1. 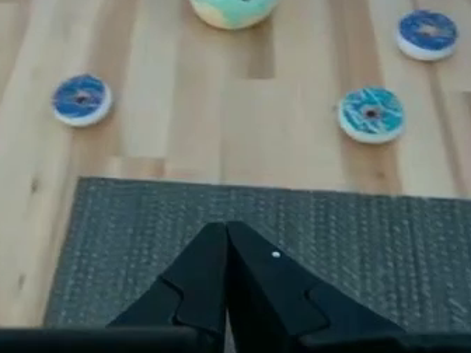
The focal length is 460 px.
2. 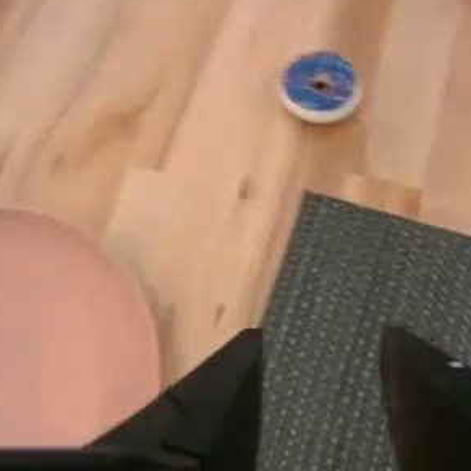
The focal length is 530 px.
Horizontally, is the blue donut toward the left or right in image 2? Right.
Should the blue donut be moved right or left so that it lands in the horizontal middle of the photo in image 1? Left.
